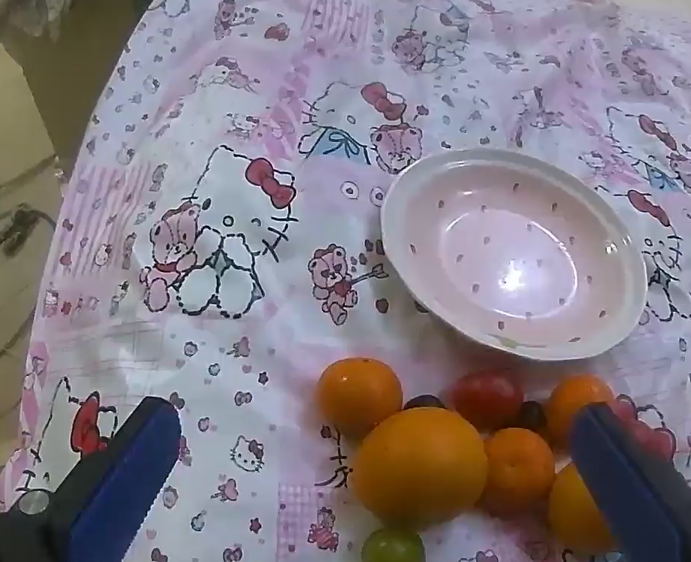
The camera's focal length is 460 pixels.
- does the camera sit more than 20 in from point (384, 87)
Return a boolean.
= False
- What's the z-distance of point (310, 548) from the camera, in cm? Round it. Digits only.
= 19
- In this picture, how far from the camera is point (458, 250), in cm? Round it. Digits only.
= 33
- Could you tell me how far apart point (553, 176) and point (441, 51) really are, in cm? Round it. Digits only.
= 23
